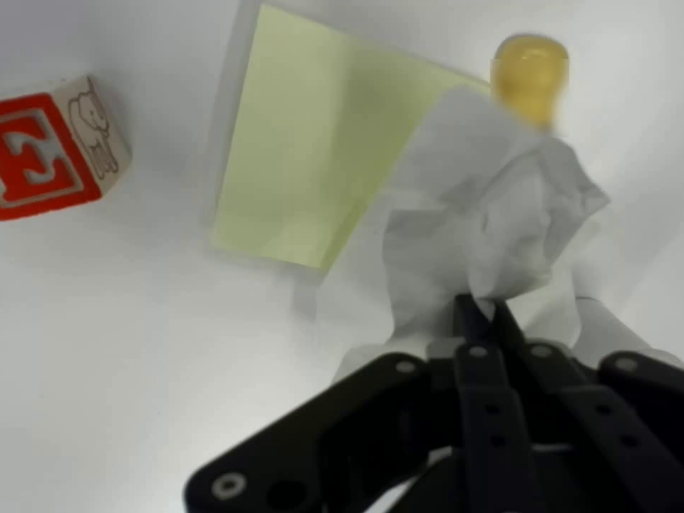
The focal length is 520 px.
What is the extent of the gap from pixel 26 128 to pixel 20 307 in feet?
0.280

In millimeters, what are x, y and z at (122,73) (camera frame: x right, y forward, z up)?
(-65, 162, 55)

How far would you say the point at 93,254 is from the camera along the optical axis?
19.0 centimetres

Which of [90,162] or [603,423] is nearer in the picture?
[603,423]

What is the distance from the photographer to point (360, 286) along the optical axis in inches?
6.47

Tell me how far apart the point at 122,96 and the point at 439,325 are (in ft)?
0.391

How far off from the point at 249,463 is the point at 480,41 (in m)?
0.142

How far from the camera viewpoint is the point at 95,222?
0.605 ft

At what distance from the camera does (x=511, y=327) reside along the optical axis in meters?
0.139

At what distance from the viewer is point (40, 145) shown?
141 mm

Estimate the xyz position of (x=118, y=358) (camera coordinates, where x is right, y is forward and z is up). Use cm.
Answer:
(-8.7, 21.3, -4.0)

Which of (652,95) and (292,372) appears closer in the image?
(652,95)

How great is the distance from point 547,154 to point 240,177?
0.095m

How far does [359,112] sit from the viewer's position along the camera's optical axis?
16.6 centimetres

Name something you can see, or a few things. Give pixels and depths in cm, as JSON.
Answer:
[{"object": "bench", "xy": [107, 370], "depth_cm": 21.6}, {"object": "serviette", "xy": [429, 249], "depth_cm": 15.3}]

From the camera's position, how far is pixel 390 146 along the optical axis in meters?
0.172

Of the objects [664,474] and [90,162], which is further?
[90,162]

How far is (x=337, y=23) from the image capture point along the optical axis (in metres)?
0.160
